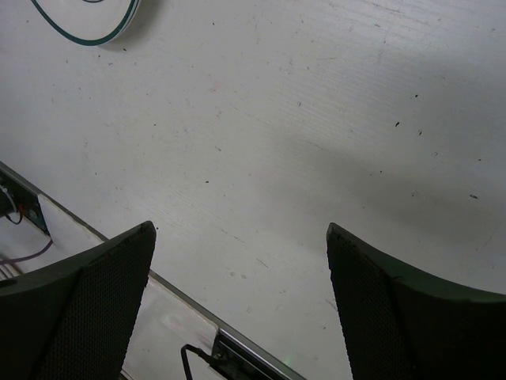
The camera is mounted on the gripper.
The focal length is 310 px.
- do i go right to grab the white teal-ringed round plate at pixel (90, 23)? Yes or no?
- no
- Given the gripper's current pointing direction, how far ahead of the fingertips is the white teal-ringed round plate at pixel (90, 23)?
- In the pointing direction, the distance still to close between the jaws and the white teal-ringed round plate at pixel (90, 23) is 21.2 centimeters.
